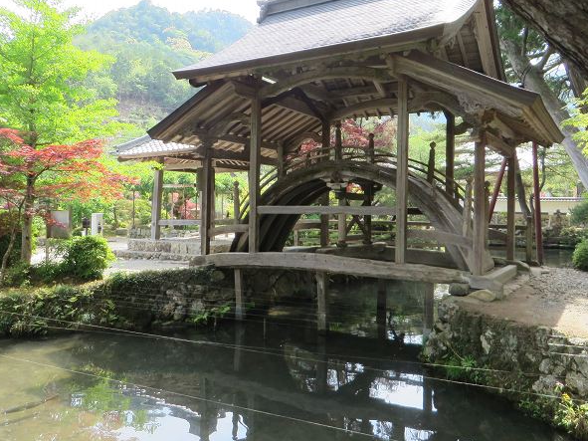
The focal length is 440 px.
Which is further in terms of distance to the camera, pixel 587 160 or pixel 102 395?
pixel 587 160

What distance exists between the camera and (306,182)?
372 inches

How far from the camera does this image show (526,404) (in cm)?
508

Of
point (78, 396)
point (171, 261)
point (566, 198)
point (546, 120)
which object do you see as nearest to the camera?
point (78, 396)

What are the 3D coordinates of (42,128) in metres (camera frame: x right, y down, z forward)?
(-5.07, -1.84, 8.55)

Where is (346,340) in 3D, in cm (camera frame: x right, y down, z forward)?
(102, 235, 864)

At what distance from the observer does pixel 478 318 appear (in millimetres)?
5664

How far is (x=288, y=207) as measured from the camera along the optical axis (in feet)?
26.3

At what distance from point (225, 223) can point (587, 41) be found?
31.6ft

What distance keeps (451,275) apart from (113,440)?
496cm

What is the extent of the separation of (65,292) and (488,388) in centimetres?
711

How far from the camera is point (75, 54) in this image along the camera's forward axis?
29.1 feet

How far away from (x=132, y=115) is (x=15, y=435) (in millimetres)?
48259

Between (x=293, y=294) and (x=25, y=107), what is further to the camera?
(x=293, y=294)

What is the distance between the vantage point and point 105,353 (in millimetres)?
7334

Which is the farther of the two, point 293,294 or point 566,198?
point 566,198

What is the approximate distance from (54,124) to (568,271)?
39.4 feet

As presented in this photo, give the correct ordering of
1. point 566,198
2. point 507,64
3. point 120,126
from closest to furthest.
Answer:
point 120,126 < point 507,64 < point 566,198

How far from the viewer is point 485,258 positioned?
23.9ft

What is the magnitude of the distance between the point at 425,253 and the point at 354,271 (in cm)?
265

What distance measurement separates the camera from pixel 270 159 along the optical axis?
13212 millimetres

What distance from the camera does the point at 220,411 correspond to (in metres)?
5.65

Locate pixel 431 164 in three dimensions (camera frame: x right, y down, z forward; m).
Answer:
(2.58, -1.06, 8.32)
